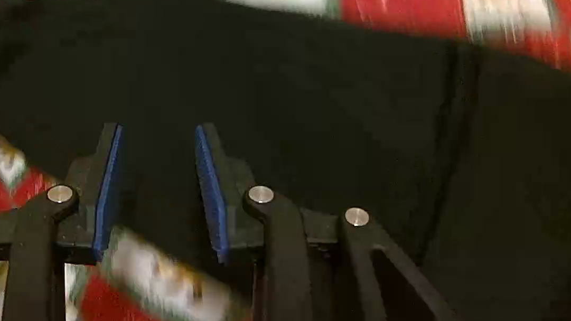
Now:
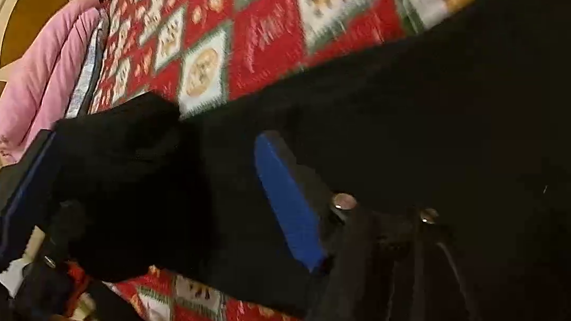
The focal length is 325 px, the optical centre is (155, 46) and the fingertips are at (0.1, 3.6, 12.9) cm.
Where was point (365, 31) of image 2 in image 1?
[545, 50]
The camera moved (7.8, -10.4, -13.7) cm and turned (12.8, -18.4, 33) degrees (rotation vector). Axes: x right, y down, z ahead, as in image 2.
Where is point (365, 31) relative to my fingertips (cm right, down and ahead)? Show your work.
Match in image 1: (545, 50)
Lens distortion: too large to triangulate
Depth by eye ≈ 15.8 cm
Right of the camera ≈ 12.1 cm
Down from the camera ≈ -0.9 cm
Offset = (right, down, depth) - fingertips = (12.1, -0.9, 15.8) - (0.1, 3.6, 12.9) = (12.0, -4.5, 2.9) cm
Would the fingertips close on that exact spot? no
